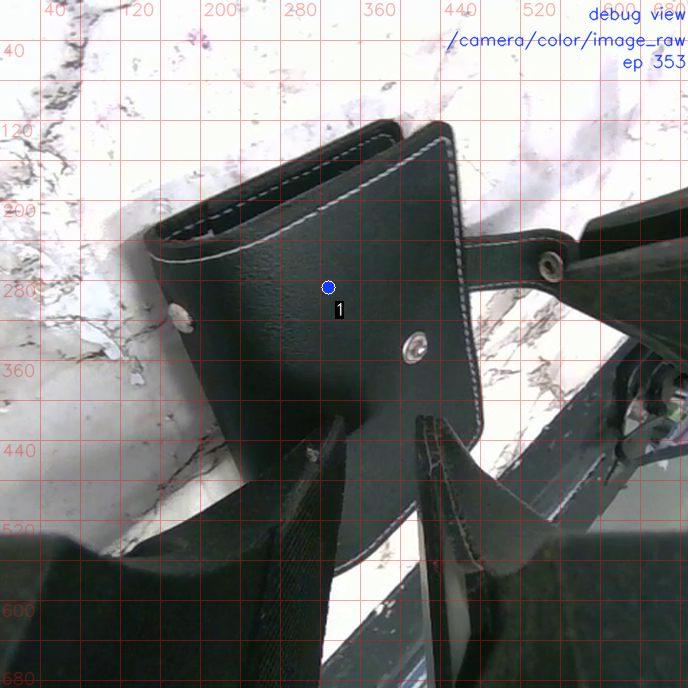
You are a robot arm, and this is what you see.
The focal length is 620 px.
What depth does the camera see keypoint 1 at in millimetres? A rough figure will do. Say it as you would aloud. One hundred thirty-three millimetres.
